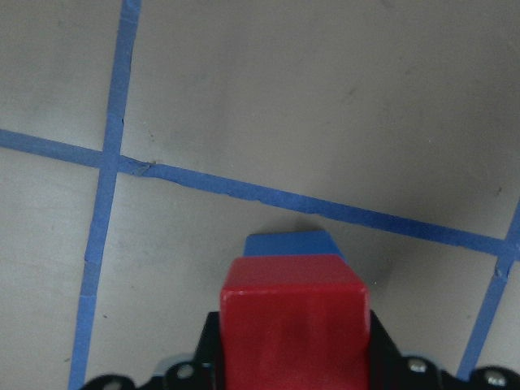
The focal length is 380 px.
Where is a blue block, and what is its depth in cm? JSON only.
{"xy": [292, 243], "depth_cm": 19.9}
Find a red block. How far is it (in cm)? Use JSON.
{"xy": [294, 318], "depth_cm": 12.5}
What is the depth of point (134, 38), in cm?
20.1
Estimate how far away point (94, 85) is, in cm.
20.6
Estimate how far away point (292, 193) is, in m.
0.216
